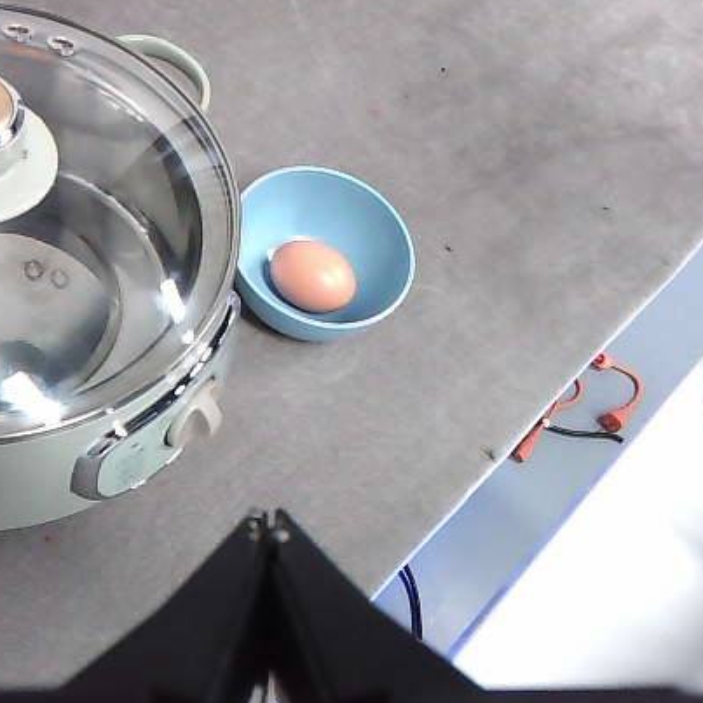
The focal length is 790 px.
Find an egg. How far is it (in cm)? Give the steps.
Position in the image: (311, 271)
Edges: (271, 275), (354, 275)
Apparent span = 354 - 271 = 83 px
Actual span ≈ 5.3 cm
Depth = focal length * actual span / apparent span = 790 * 5.3 / 83 = 50.4 cm
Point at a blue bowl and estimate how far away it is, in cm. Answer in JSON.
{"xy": [302, 201], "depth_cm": 51.9}
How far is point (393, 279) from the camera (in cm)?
49.3
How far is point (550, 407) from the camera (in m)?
0.533
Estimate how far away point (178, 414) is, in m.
0.357
